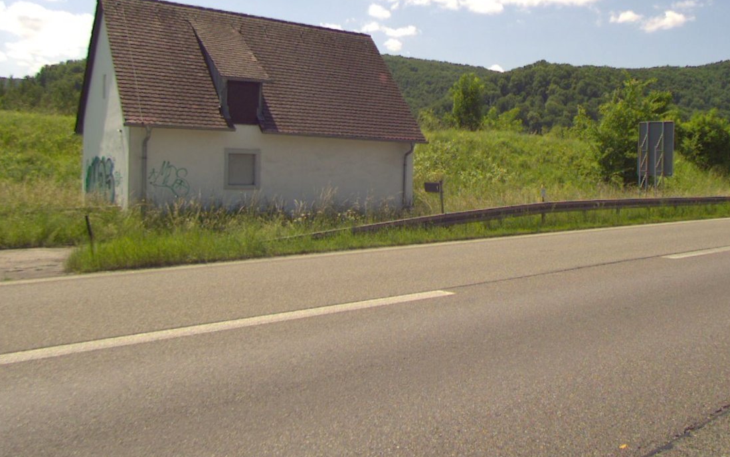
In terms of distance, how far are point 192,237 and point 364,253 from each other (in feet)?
10.5

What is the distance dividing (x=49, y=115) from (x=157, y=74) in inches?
508

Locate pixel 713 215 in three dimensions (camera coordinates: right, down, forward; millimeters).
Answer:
(12686, -436, 23766)

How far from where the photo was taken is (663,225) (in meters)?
19.8

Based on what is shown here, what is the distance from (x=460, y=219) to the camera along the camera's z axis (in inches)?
647

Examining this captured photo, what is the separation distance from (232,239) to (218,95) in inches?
350

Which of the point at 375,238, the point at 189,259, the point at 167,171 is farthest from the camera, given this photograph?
the point at 167,171

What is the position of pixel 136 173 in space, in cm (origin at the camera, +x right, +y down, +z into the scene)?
(-643, -151, 1863)

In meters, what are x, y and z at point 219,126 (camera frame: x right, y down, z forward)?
(-4.27, -2.86, 19.23)

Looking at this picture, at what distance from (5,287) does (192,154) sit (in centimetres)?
1079

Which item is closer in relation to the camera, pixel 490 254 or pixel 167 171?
pixel 490 254

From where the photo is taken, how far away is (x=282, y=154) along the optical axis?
2108 centimetres

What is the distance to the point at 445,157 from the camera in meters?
34.1

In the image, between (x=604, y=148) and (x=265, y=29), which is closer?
(x=265, y=29)

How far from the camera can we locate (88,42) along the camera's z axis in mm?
21870

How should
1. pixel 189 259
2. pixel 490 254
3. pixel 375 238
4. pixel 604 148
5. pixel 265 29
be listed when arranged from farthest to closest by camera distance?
pixel 604 148
pixel 265 29
pixel 375 238
pixel 490 254
pixel 189 259

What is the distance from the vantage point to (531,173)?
32893 mm

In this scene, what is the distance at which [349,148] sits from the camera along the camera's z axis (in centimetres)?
2241

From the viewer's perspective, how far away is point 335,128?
2161 centimetres

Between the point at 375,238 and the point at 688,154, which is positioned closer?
the point at 375,238

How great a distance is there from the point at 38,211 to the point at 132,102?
3.94 meters

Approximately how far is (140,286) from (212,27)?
14935 millimetres

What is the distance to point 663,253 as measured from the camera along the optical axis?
12.5 meters
